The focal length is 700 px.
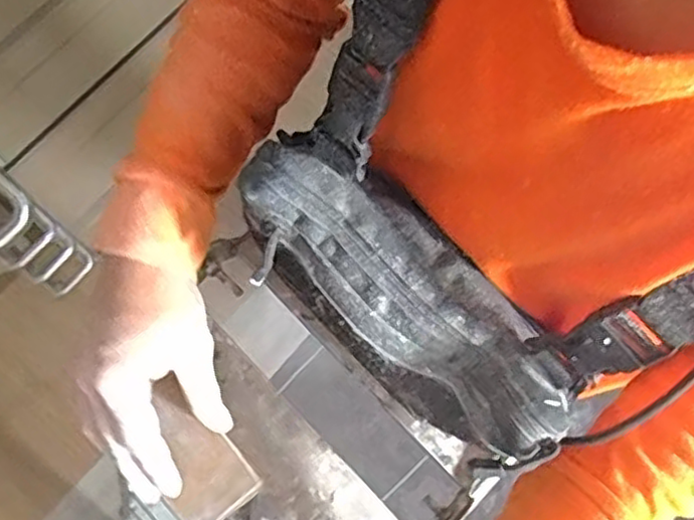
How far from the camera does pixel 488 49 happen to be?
28.7cm

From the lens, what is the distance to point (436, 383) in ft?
1.370

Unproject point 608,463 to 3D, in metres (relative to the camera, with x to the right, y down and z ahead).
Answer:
(0.159, 0.124, 0.427)

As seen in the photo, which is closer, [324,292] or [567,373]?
[567,373]

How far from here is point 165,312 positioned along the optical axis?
44.6 centimetres

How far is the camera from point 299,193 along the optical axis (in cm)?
38.8

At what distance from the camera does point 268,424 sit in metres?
0.554

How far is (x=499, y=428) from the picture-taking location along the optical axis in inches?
15.28

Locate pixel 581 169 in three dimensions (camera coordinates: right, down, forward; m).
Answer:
(0.098, -0.038, 0.292)

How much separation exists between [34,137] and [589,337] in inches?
108.61

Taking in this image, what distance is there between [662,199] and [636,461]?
0.210 metres

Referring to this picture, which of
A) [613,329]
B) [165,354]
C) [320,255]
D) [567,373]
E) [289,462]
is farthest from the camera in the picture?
[289,462]

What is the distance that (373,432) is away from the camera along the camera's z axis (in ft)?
8.763

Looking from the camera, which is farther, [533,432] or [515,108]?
[533,432]

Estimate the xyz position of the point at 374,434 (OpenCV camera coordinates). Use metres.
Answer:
(0.105, 0.663, 2.672)

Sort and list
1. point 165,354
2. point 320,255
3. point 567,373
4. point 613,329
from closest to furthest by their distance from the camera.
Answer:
1. point 613,329
2. point 567,373
3. point 320,255
4. point 165,354

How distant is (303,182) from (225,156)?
0.392 feet

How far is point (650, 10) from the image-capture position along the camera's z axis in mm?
231

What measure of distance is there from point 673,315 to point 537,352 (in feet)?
0.246

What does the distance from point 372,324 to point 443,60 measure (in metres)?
0.157

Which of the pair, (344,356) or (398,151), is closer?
(398,151)

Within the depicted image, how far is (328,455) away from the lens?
0.550m

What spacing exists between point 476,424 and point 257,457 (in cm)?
21.0
